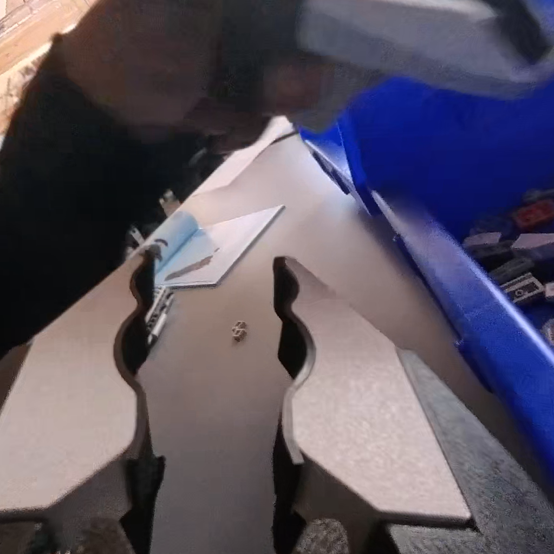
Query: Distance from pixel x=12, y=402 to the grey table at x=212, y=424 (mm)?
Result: 201mm
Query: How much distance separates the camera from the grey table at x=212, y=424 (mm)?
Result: 261mm
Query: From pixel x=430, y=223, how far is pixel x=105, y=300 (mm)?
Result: 138mm
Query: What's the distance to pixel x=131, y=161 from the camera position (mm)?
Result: 232mm
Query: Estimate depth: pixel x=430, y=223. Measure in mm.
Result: 190mm
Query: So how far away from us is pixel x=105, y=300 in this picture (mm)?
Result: 102mm
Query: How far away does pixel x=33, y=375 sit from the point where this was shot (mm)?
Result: 78mm
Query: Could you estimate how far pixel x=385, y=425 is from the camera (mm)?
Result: 80mm
